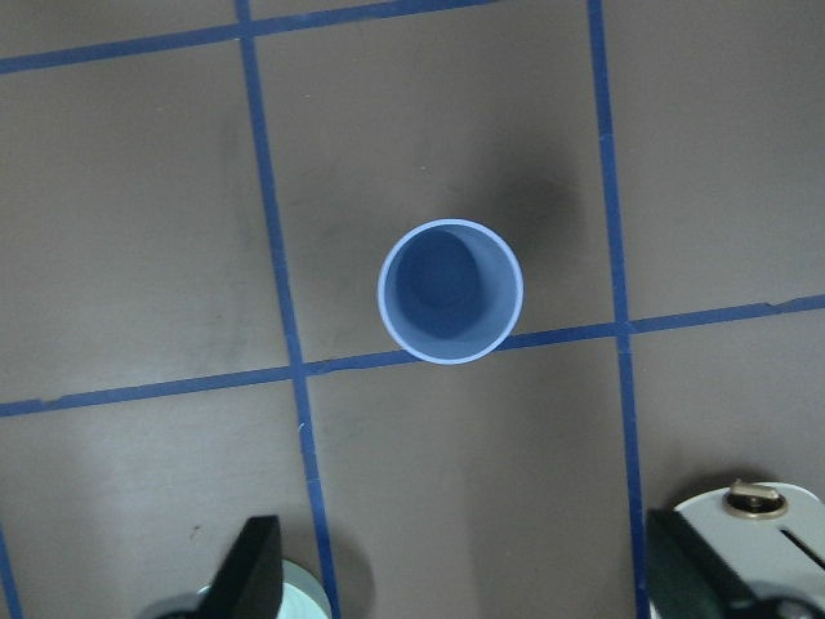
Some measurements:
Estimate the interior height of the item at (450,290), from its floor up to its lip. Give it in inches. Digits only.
4.1
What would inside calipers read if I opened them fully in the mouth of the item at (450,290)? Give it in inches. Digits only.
2.9
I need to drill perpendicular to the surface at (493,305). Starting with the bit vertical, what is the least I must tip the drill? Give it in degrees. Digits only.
85
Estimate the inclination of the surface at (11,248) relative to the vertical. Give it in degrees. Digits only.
90
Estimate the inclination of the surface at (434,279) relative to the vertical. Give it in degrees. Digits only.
90
